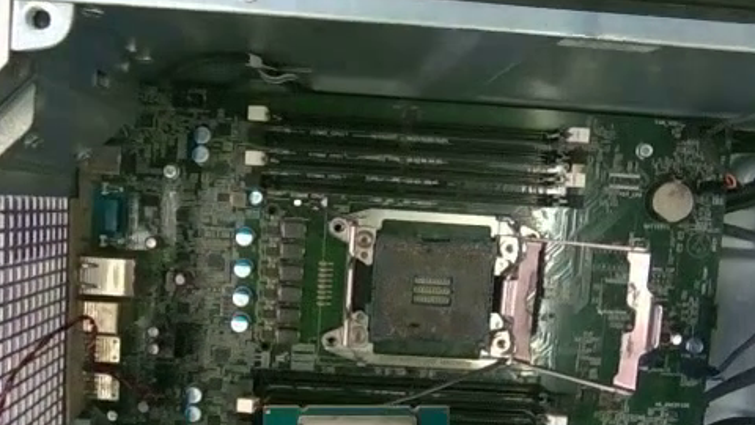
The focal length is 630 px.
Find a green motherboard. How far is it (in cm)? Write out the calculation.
Position in the image: (238, 197)
Edges: (122, 304), (709, 335)
Size in pixels = √((709 - 122)² + (335 - 304)²) = 588 px
Physical size ≈ 29.0 cm
Depth = focal length · physical size / size in pixels = 630 · 29.0 / 588 = 31.1 cm
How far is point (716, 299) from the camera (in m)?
0.325
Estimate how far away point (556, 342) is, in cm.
31.1
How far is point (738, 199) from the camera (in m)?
0.316
